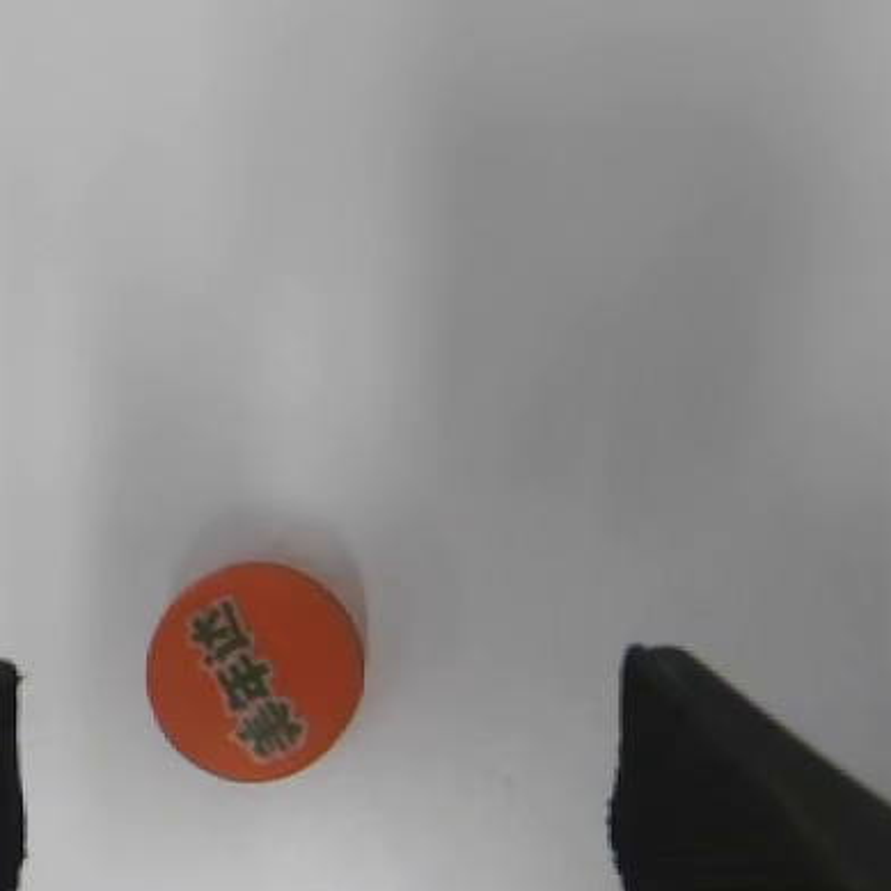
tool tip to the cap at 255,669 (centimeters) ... 2.6
